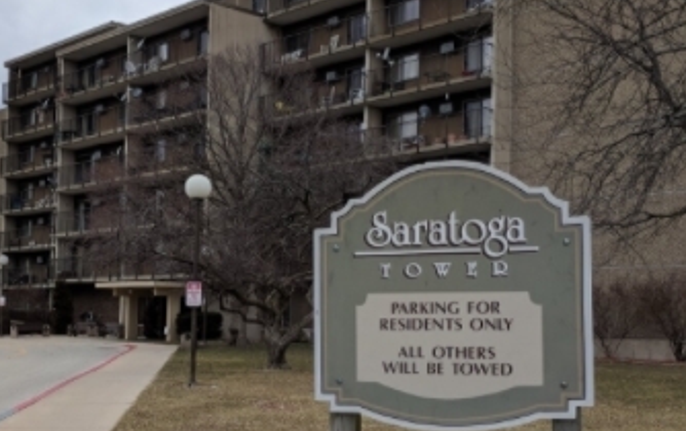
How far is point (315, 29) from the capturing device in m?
45.8

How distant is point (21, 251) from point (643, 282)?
136ft

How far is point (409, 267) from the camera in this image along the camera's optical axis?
4.67 m

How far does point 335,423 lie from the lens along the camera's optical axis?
4803 mm

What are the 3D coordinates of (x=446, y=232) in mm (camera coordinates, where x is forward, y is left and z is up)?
(4634, -461, -77)

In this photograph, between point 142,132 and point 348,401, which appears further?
point 142,132

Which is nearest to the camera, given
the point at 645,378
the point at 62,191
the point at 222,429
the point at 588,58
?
the point at 222,429

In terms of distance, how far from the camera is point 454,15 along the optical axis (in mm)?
40011

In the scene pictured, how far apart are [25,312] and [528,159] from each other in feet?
110

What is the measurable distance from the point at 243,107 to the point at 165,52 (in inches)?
805

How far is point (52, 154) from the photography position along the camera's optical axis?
6065cm

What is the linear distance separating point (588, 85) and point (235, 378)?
30.5ft

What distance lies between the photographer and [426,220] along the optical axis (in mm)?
4696

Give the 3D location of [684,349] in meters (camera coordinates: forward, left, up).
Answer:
(32.07, -10.32, -4.07)

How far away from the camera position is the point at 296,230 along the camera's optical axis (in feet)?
84.7

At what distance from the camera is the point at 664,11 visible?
15878 mm

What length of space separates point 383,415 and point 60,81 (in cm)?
5793

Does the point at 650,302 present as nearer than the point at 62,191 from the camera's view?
Yes

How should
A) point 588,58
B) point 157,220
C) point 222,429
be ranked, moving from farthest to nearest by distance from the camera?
point 157,220
point 588,58
point 222,429

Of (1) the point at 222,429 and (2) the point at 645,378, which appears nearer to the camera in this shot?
(1) the point at 222,429

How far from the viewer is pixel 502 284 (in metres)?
4.52

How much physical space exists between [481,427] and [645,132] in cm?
1288

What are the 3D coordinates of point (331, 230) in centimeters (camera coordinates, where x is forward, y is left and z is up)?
(482, 6, -7)
